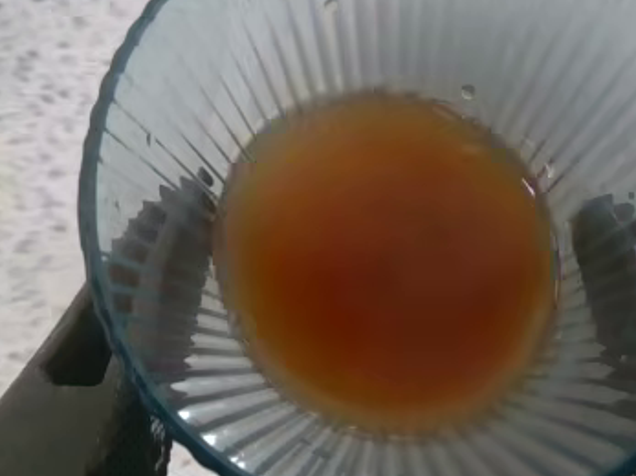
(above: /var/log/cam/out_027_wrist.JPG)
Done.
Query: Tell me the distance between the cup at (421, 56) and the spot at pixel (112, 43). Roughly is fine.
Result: 14 centimetres
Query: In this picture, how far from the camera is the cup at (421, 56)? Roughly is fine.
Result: 12 centimetres
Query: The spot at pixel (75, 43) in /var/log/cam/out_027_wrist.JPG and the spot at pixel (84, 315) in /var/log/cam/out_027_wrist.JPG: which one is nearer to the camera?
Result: the spot at pixel (84, 315) in /var/log/cam/out_027_wrist.JPG
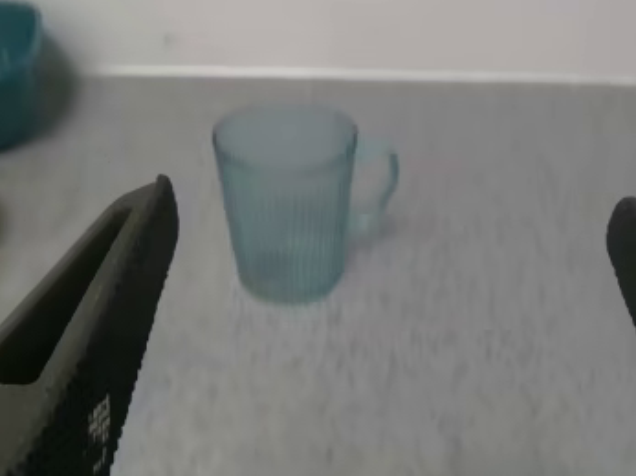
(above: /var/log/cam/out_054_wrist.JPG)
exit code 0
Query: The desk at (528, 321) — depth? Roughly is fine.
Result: 38 centimetres
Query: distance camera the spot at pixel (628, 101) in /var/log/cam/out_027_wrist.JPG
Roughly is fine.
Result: 9 centimetres
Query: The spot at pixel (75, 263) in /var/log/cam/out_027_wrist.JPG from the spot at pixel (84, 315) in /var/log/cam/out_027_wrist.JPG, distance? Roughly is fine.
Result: 12 centimetres
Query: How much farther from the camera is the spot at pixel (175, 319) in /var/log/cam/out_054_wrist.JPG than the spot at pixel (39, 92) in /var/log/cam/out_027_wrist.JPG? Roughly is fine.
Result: 17 centimetres
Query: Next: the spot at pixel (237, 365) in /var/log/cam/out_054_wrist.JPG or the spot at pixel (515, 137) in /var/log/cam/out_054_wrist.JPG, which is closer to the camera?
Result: the spot at pixel (237, 365) in /var/log/cam/out_054_wrist.JPG
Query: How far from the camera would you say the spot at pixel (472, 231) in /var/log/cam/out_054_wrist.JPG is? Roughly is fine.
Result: 45 centimetres
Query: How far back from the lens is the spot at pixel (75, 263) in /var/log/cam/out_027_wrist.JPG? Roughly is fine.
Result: 20 centimetres
